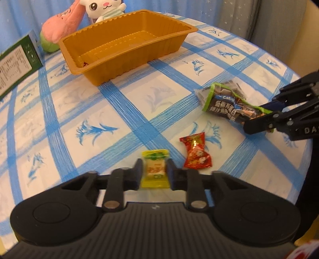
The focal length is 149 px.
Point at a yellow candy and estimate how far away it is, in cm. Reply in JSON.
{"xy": [155, 169], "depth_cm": 14.9}
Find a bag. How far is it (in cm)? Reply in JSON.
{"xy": [229, 104], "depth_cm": 17.2}
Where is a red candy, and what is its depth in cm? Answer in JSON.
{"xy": [196, 153], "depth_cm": 16.2}
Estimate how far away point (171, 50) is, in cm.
30.4
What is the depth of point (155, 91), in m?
0.244
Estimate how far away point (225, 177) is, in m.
0.083
